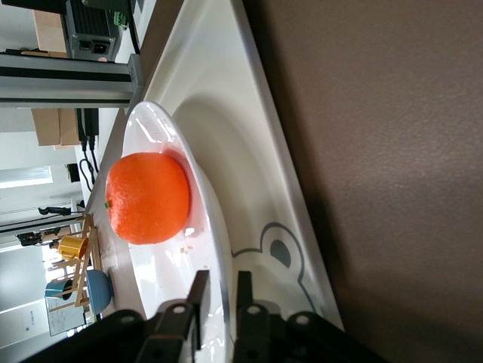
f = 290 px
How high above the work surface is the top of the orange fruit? 2.8 in.
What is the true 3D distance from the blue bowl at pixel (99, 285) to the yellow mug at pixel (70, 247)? 7.7 in.
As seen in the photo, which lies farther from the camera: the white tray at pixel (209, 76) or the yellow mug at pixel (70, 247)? The yellow mug.
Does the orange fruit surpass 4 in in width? No.
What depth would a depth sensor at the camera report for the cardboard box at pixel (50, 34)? 25.9 in.
